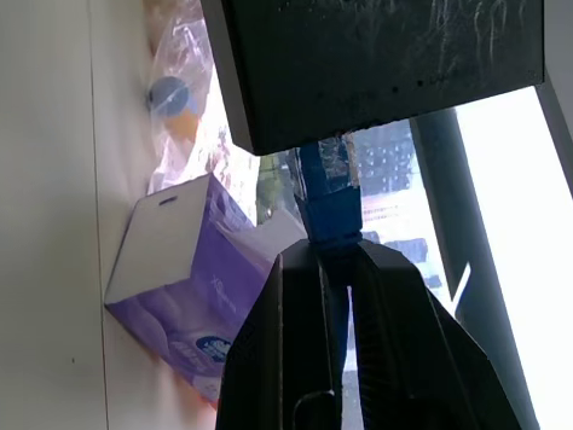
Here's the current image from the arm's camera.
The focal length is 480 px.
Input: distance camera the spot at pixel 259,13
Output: approximately 6.2 centimetres
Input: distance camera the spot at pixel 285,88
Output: approximately 6.5 centimetres
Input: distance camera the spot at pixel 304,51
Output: approximately 6.5 centimetres
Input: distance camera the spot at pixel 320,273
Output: approximately 8.2 centimetres
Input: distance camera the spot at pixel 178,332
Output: approximately 26.3 centimetres
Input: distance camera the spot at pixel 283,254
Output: approximately 9.1 centimetres
